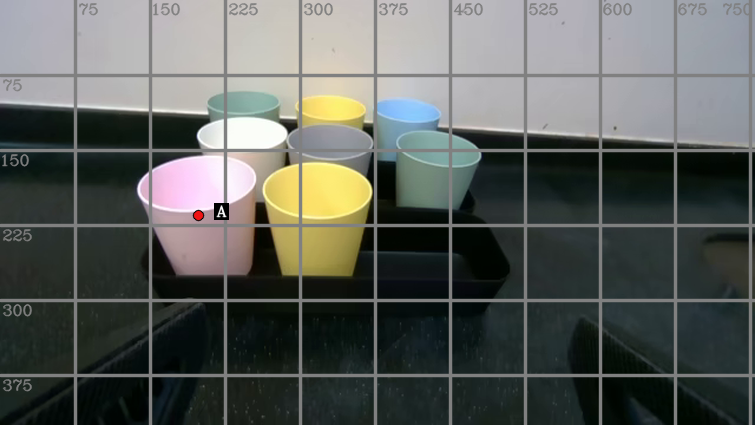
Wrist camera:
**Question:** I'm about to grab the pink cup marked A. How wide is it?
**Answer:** 7.1 cm.

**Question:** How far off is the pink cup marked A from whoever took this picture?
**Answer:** 24.9 cm.

